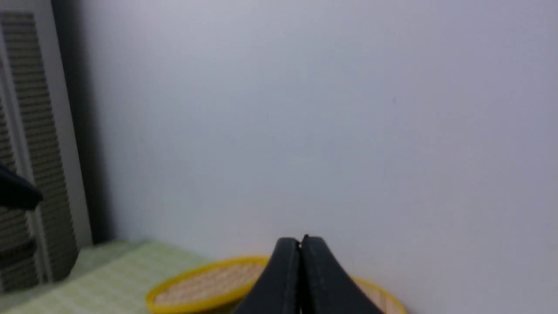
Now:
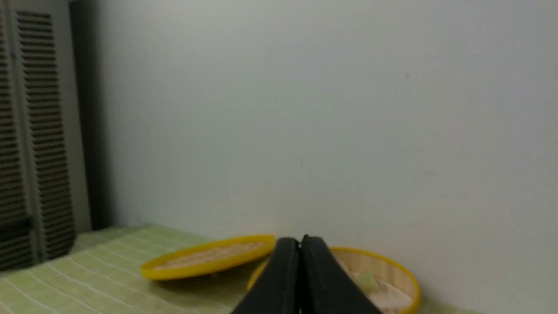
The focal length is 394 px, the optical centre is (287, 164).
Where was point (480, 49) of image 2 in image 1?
[467, 84]
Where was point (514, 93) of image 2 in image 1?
[500, 129]
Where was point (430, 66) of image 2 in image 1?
[420, 97]
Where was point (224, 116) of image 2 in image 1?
[219, 132]
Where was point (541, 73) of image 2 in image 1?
[525, 112]
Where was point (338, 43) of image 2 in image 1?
[330, 69]
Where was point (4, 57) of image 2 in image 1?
out of view
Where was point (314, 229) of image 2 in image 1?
hidden
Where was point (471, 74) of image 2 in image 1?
[459, 108]
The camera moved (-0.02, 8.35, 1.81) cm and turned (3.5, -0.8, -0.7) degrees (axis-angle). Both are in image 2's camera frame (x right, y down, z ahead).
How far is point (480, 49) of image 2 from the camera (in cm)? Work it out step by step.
Match in image 1: (467, 84)
Lens distortion: small
Corrected for the turn = (467, 84) rotated by (-3.5, 0.8, 0.7) degrees = (473, 111)
Parallax in y = 111 - 49 = 62 px
Pixels from centre = 111 - 164 = -53 px
Depth = (focal length · move down - pixels from centre · move ahead) / parallax = (394 · 8.35 - (-53) · 1.81) / 62 = (3289.9 - (-95.93)) / 62 = 3385.83 / 62 = 54.6 cm
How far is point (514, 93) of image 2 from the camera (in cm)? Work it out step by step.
Match in image 1: (500, 129)
Lens distortion: small
Corrected for the turn = (500, 129) rotated by (-3.5, 0.8, 0.7) degrees = (507, 156)
Parallax in y = 156 - 93 = 63 px
Pixels from centre = 156 - 164 = -8 px
Depth = (focal length · move down - pixels from centre · move ahead) / parallax = (394 · 8.35 - (-8) · 1.81) / 63 = (3289.9 - (-14.48)) / 63 = 3304.38 / 63 = 52.5 cm
